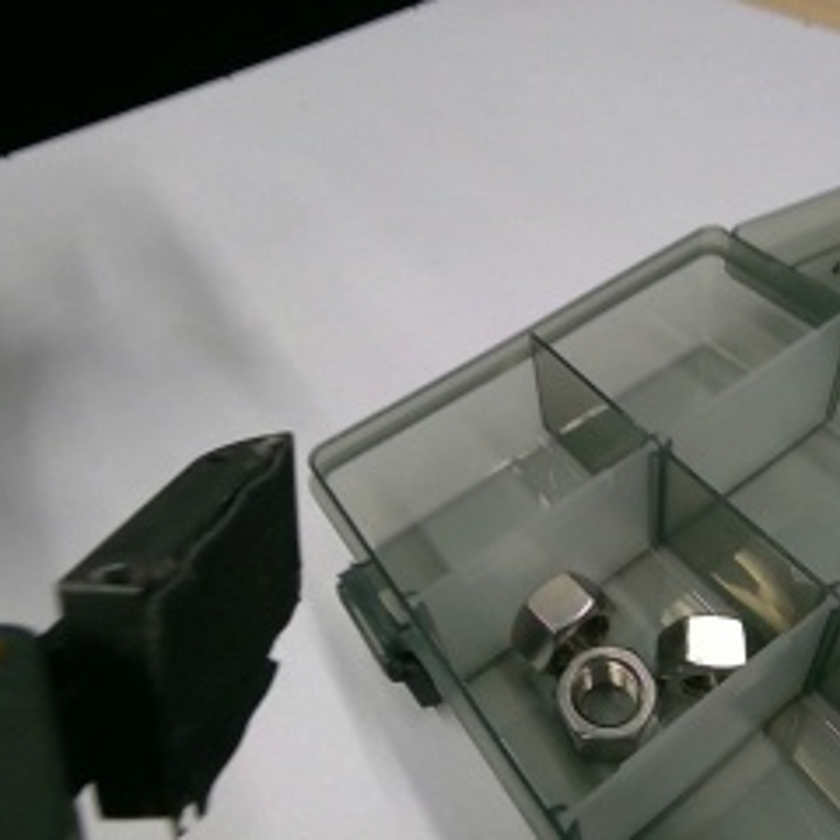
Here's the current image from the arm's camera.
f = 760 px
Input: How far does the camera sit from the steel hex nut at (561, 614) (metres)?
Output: The z-distance from the camera to the steel hex nut at (561, 614) is 0.166 m.
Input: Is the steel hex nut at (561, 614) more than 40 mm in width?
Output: No
